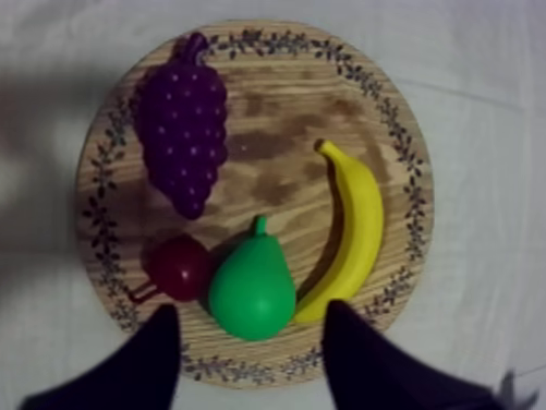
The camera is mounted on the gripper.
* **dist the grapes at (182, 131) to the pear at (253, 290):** 5.0 inches
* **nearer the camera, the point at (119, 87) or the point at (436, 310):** the point at (119, 87)
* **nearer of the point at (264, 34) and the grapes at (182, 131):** the grapes at (182, 131)
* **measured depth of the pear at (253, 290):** 12.2 inches
